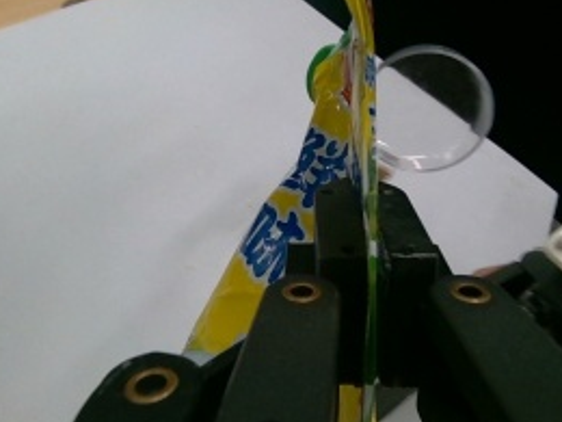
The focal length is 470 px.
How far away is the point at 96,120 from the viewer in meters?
0.370

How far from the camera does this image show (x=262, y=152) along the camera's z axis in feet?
1.362

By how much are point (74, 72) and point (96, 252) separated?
6.55 inches

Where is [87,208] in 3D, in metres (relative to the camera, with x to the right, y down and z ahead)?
(-0.130, -0.001, 0.326)

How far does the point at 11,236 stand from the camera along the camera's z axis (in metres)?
0.297

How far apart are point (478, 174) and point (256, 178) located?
0.887 feet

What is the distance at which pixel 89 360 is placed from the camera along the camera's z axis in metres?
0.272

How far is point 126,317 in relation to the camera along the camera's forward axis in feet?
0.964

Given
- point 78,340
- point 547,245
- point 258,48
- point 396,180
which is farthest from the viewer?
point 258,48

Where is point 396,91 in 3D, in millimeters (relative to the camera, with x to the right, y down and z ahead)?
(70, -71, 278)

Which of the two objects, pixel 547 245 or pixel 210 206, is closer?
pixel 547 245

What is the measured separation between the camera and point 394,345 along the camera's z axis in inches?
3.24

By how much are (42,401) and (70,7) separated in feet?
1.111

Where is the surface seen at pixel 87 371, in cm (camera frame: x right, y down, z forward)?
(-10.8, 9.0, 26.9)

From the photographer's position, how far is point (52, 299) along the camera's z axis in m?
0.284

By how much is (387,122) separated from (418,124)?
0.061 feet

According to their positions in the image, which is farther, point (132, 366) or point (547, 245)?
point (547, 245)

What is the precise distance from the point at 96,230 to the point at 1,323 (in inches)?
3.08

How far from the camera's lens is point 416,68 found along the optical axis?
268 mm

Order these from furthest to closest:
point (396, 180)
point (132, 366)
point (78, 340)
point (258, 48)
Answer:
point (258, 48) → point (396, 180) → point (78, 340) → point (132, 366)

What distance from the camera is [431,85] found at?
27.2 cm

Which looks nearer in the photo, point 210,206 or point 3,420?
point 3,420

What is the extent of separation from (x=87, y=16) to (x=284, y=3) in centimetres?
23.4
